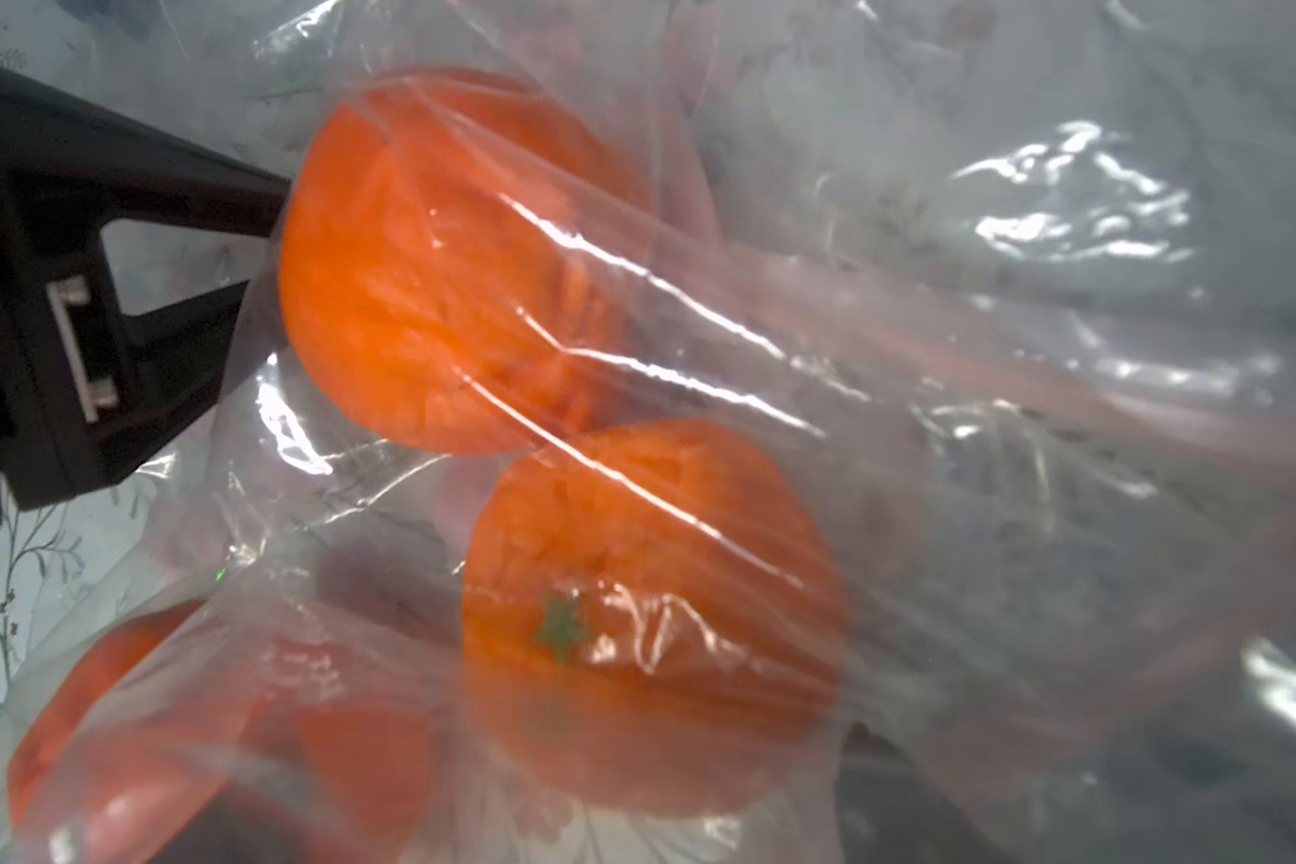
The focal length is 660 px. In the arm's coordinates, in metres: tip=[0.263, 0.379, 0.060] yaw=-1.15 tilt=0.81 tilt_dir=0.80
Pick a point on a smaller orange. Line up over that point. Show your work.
Smaller orange: at (447, 311)
Going straight down, the gripper lands at: (671, 722)
Error right in the image ≈ -0.026 m
Error up in the image ≈ 0.070 m
Image right, in the arm's axes = (cos(yaw), sin(yaw)) = (cos(-1.15), sin(-1.15)) = (0.408, -0.913)
Image up, in the arm's axes = (-sin(yaw), cos(yaw)) = (0.913, 0.408)
Move = error right × image right + error up × image up = -0.026 × (0.408, -0.913) + 0.070 × (0.913, 0.408) = (0.053, 0.052) m
New position = tip + move = (0.263, 0.379) + (0.053, 0.052) = (0.316, 0.431) m
Distance to move = √(0.053² + 0.052²) = 0.074 m
Lined up before the move (within 0.02 m)? 0.074 ≥ 0.02, so no
